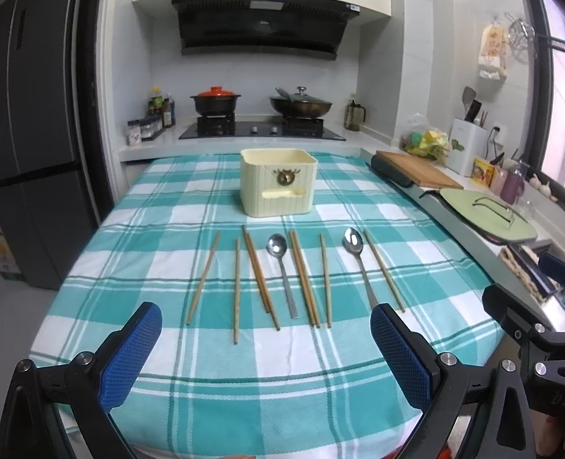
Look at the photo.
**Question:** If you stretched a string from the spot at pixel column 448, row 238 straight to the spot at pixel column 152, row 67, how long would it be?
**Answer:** That's roughly 1605 mm.

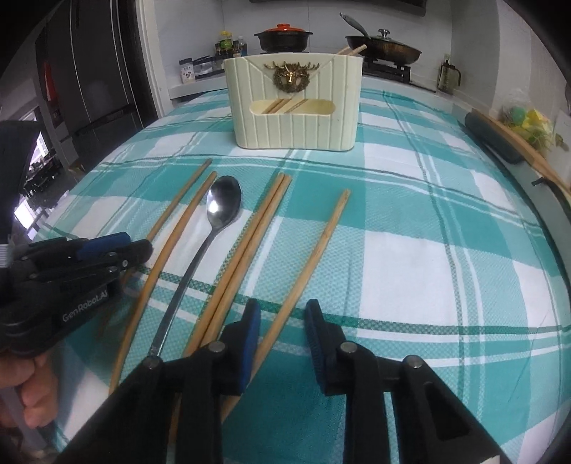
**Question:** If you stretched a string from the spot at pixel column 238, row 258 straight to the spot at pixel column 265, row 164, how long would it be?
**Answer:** That's roughly 130 mm.

